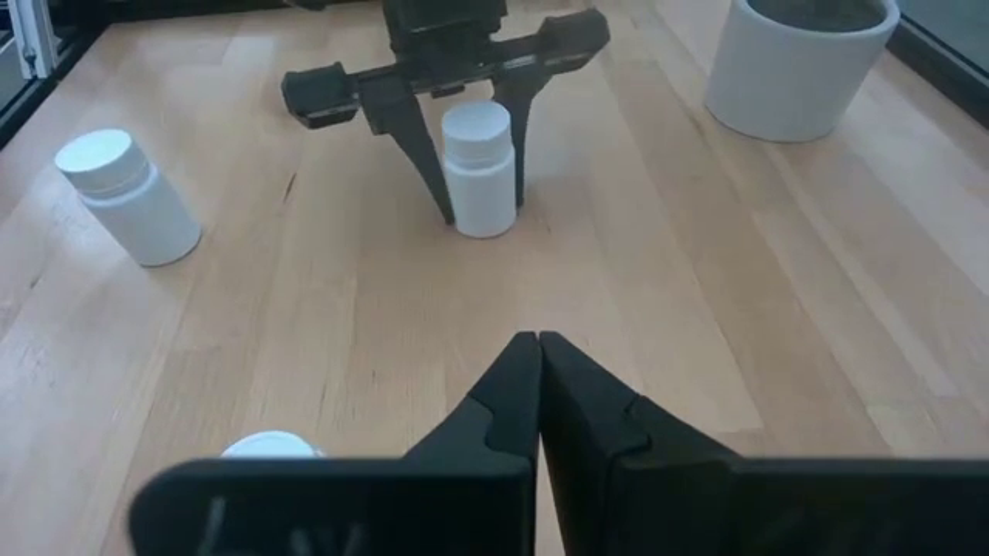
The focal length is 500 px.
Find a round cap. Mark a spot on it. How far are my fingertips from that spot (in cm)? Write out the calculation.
Where the fingertips would meet: at (542, 362), depth ≈ 10.9 cm
Round cap: at (101, 159), depth ≈ 24.6 cm
Ahead = object depth − fingertip depth = 24.6 − 10.9 = 13.7 cm
Right of the fingertips ≈ -20.5 cm
Down from the fingertips ≈ -7.7 cm
Distance = √(ahead² + right² + down²) = √(13.7² + (-20.5)² + (-7.7)²) = 25.8 cm
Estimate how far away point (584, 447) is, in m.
0.07
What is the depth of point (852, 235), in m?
0.29
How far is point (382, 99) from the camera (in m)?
0.25
